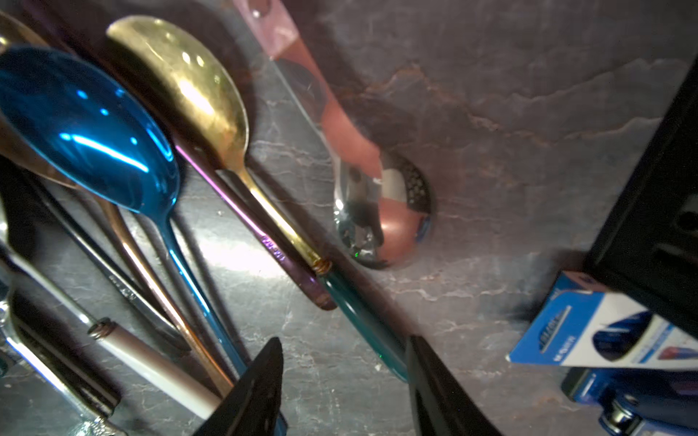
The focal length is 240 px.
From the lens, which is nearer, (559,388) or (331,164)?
(331,164)

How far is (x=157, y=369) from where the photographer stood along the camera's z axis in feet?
0.404

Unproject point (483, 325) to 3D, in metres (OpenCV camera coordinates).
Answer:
(0.081, 0.060, 0.142)

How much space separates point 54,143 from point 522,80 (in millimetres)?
159

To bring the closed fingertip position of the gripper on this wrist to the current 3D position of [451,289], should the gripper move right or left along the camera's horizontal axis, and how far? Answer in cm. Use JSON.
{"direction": "right", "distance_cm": 5.7}

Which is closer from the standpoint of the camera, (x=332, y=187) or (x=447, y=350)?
(x=332, y=187)

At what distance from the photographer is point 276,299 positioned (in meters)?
0.125

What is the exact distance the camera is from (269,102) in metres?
0.092

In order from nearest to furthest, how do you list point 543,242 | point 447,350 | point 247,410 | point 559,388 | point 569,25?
point 247,410 < point 569,25 < point 543,242 < point 447,350 < point 559,388

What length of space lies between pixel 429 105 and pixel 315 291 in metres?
0.092

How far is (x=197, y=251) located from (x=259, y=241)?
30 mm

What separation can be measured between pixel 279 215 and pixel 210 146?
3.6 centimetres

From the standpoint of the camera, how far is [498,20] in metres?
0.088

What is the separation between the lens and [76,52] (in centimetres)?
7.8

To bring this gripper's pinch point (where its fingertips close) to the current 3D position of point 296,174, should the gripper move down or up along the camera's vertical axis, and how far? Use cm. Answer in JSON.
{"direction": "up", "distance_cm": 6.6}

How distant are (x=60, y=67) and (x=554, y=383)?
0.936ft

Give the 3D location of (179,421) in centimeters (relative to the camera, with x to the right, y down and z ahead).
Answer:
(-10.4, 12.3, 15.5)

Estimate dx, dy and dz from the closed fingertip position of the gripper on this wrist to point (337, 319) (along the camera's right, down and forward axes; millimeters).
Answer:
(-4, 3, 38)

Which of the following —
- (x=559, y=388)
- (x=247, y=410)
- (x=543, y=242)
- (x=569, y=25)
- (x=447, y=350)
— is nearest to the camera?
(x=247, y=410)

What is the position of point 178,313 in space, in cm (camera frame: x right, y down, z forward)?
(-8.1, 4.6, 12.0)

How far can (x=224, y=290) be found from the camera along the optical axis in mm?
121

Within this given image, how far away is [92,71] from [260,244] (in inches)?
2.97

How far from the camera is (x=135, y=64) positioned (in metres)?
0.081

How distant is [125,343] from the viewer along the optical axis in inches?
4.50

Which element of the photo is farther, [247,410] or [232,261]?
[232,261]

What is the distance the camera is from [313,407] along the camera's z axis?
15.9 centimetres

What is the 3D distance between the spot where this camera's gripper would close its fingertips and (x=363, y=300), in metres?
0.028
